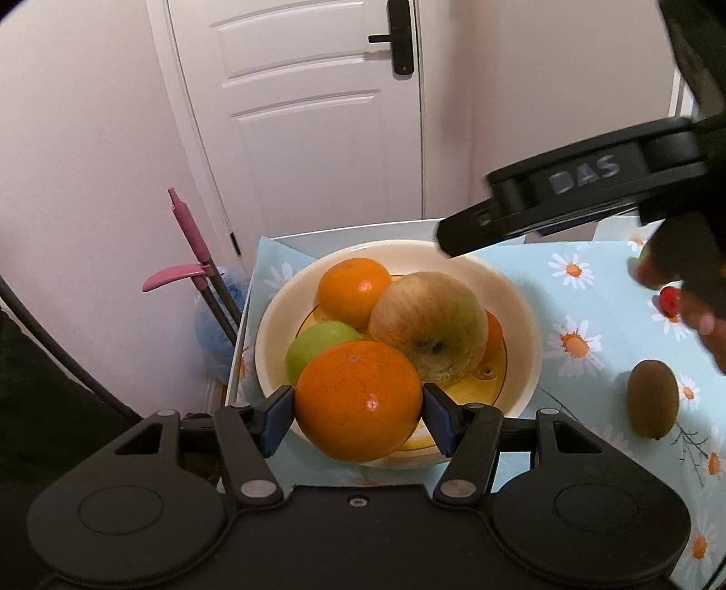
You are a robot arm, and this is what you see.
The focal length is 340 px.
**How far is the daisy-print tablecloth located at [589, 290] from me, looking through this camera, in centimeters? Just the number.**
28.3

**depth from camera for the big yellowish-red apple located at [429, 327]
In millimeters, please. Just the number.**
176

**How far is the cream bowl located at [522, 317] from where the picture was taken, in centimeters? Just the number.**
22.9

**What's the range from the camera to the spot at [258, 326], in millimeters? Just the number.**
241

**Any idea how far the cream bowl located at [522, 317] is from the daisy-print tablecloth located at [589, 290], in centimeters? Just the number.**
12.6

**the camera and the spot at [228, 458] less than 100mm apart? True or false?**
True.

